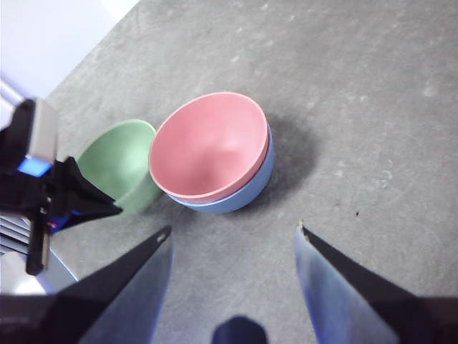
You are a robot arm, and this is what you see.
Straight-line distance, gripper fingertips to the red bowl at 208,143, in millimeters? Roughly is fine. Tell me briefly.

Approximately 327 mm.

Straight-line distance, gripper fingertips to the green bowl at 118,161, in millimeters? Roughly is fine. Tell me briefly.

Approximately 403 mm.

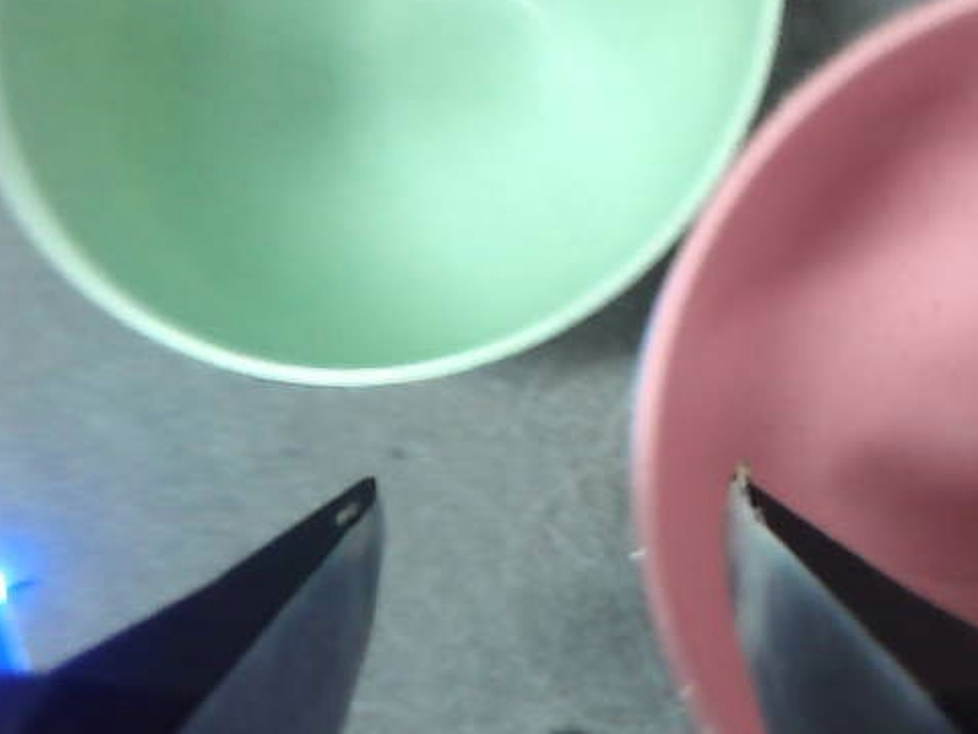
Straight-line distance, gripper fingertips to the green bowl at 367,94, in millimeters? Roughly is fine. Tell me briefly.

Approximately 137 mm.

